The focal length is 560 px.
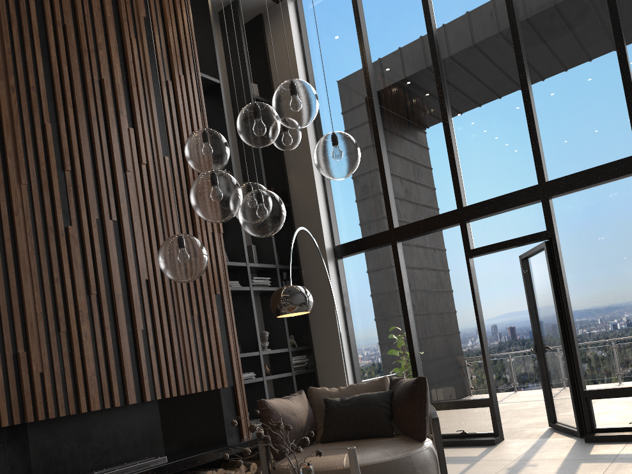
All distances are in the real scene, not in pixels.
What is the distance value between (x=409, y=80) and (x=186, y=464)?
485cm

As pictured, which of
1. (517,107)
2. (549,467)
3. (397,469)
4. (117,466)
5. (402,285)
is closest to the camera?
(397,469)

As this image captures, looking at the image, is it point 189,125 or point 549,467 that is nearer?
point 549,467

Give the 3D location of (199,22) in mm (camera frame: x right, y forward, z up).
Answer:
(-1399, 7174, 2527)

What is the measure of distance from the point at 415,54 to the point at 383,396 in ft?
13.3

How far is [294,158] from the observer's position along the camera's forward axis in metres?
7.40

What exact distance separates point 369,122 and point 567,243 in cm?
278

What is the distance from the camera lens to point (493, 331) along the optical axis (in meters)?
23.2

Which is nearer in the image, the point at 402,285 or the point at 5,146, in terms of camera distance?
the point at 5,146

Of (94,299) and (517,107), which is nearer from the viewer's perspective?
(94,299)

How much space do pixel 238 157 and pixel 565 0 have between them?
3903mm

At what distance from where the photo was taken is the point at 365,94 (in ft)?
23.5

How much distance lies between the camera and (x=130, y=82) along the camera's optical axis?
557cm

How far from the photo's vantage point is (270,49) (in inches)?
307

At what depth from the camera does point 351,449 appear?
221 centimetres

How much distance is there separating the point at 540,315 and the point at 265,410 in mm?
3378

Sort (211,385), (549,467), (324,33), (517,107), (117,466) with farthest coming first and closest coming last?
(324,33)
(517,107)
(211,385)
(117,466)
(549,467)

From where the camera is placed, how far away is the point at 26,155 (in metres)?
4.54

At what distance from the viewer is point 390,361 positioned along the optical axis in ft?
21.6

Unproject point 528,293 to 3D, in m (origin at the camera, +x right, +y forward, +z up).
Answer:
(2.40, 6.30, -0.63)

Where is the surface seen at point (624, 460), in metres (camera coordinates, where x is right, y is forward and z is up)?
(2.42, 4.17, -1.73)

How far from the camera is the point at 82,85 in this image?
5.16 metres

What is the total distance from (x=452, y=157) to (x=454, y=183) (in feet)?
0.93
